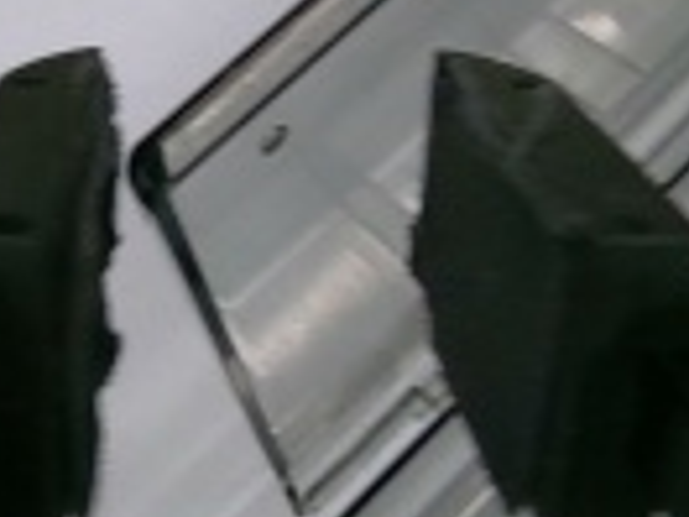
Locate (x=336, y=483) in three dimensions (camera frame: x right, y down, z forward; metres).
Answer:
(-0.003, 0.046, 0.244)

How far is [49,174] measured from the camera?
0.084 meters

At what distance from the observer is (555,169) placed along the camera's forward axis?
89mm

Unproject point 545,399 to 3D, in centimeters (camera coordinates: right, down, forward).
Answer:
(1.4, 1.0, 8.6)

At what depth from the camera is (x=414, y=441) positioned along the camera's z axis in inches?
9.65

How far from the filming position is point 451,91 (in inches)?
3.95

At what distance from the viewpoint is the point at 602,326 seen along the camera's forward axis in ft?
0.272

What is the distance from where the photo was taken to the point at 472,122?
0.096 meters

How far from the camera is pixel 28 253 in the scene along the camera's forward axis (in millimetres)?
76

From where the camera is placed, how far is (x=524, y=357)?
0.291ft

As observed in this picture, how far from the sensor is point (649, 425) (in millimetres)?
87
